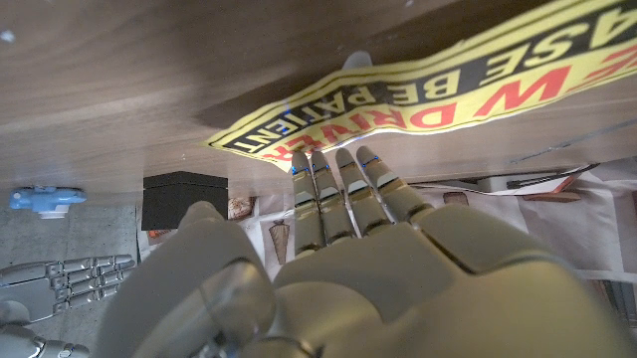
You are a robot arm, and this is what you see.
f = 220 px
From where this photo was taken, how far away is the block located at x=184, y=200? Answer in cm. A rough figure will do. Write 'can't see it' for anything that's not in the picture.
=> About 32 cm
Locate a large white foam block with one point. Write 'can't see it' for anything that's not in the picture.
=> can't see it
